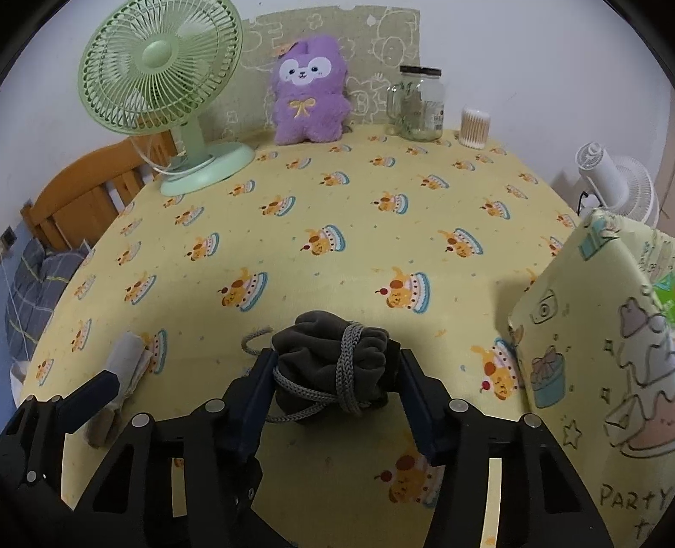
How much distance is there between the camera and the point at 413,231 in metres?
0.219

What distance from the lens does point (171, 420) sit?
65mm

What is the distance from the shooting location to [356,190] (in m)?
0.275

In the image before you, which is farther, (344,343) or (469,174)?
(469,174)

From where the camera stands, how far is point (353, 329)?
0.111 meters

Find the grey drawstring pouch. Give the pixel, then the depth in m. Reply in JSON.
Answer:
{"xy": [334, 362], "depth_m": 0.105}

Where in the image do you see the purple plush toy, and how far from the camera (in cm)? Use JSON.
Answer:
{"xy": [310, 94], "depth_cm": 35.5}

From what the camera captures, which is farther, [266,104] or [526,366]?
[266,104]

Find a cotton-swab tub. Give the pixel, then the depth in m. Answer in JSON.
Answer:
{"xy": [475, 127], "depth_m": 0.370}

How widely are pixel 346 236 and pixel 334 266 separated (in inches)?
1.46

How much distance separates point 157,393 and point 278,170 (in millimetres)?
305

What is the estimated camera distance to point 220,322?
6.51 inches

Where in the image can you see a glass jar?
(419,107)

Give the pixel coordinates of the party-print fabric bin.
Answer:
(593, 337)

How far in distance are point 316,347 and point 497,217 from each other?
23.3cm

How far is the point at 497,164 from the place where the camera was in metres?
0.339

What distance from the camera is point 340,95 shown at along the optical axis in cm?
37.4

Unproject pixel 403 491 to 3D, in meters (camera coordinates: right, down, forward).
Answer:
(0.031, 0.101, 0.089)

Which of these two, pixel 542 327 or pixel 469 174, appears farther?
pixel 469 174

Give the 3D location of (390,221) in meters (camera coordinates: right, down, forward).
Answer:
(0.047, -0.048, 0.231)

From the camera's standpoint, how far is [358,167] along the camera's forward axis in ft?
1.052

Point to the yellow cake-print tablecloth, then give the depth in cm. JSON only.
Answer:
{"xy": [338, 200], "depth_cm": 26.3}

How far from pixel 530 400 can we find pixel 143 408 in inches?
9.20
